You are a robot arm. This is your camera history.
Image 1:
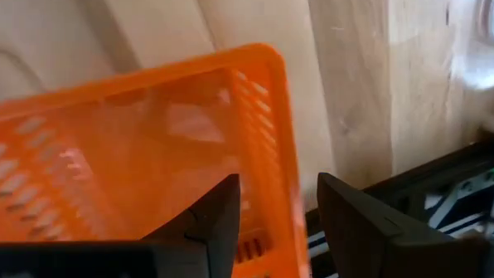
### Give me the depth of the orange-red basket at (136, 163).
15.0 cm

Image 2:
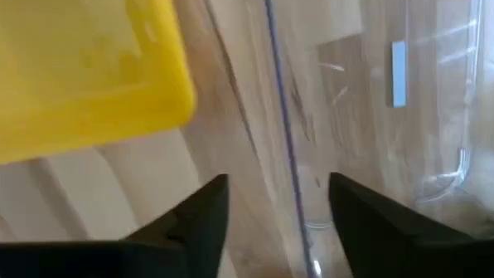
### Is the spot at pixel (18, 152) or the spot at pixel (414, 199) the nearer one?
the spot at pixel (18, 152)

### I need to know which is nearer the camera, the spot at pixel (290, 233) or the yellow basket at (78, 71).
the yellow basket at (78, 71)

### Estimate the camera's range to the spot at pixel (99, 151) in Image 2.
18.5 cm

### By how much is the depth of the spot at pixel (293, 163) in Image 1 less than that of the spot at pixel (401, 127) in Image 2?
9.8 cm

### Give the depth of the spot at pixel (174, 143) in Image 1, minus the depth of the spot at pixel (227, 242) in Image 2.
-6.6 cm

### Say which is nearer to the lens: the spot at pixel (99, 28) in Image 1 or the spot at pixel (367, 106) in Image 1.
the spot at pixel (99, 28) in Image 1

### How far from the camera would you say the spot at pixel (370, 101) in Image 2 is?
19.0 cm

